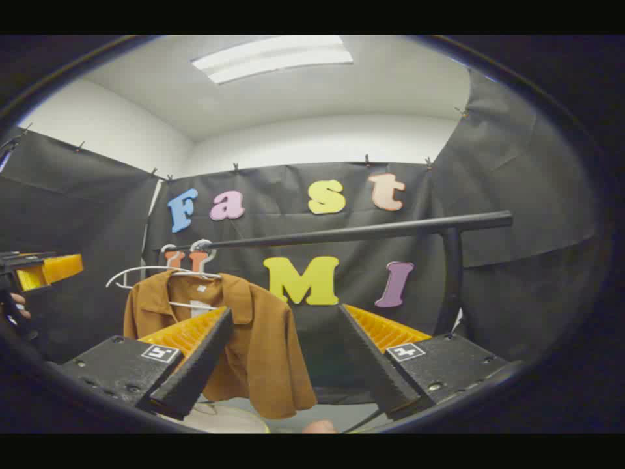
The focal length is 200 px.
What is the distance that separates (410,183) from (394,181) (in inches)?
4.12

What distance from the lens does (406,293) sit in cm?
84.0

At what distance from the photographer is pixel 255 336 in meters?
0.341

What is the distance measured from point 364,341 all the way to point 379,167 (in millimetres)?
1091

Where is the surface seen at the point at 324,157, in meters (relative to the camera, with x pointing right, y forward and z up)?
(0.088, 1.093, 0.518)

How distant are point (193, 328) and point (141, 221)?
109.3 cm

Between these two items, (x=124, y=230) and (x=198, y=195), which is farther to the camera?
(x=198, y=195)

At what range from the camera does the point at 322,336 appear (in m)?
0.849

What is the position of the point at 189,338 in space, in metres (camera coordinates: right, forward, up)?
(-0.067, 0.079, -0.066)

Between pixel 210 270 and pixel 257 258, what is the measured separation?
0.261m

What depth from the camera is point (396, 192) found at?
95.5 centimetres

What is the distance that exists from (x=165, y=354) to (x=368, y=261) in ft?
2.970

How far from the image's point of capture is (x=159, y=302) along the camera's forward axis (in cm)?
30.8

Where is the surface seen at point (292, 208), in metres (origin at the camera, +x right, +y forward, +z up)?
(-0.094, 0.957, 0.147)

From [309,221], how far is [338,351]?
75.9 cm

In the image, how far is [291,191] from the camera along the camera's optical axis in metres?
0.975

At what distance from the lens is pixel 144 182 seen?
30.95 inches

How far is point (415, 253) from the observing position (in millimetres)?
876

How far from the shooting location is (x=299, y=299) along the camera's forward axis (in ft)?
2.877
